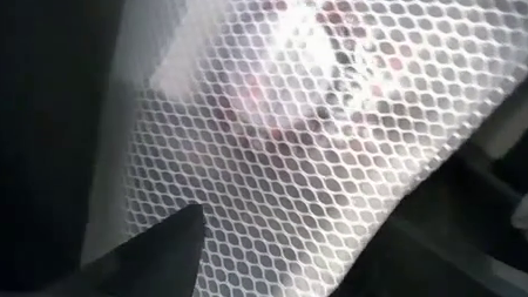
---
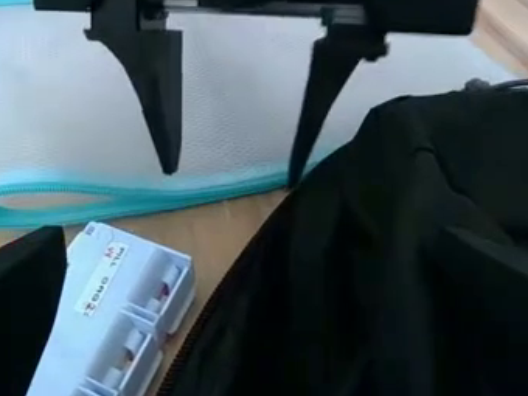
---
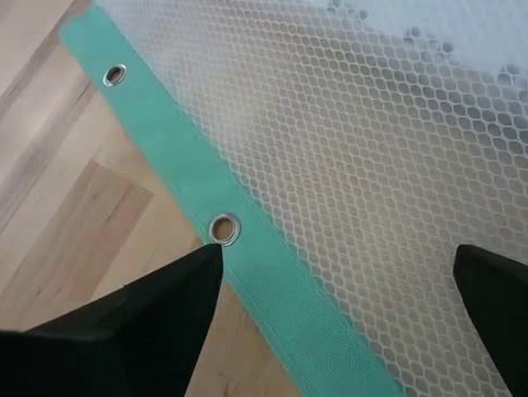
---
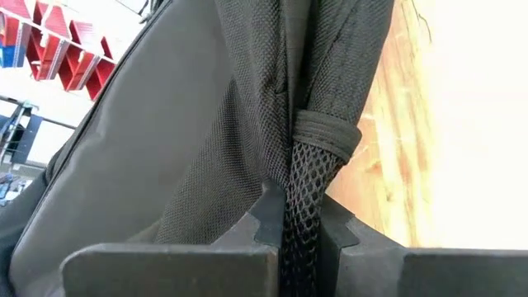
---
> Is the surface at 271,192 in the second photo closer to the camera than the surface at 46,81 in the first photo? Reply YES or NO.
NO
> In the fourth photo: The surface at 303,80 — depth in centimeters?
9.3 centimetres
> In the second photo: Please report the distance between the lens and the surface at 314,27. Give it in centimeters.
37.0 centimetres
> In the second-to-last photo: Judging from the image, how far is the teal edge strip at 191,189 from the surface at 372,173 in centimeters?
8.1 centimetres
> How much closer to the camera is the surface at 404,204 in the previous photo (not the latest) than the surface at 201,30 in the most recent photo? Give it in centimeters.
5.7 centimetres
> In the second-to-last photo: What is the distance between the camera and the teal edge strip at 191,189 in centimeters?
16.7 centimetres
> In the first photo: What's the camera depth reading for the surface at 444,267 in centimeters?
6.9 centimetres
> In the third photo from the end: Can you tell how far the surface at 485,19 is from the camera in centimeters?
38.8 centimetres
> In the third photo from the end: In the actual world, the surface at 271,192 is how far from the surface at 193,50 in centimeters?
13.3 centimetres
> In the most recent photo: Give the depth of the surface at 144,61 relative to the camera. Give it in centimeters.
20.4 centimetres
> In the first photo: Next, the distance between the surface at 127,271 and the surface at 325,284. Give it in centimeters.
6.2 centimetres
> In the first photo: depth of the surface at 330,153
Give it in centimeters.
10.7 centimetres
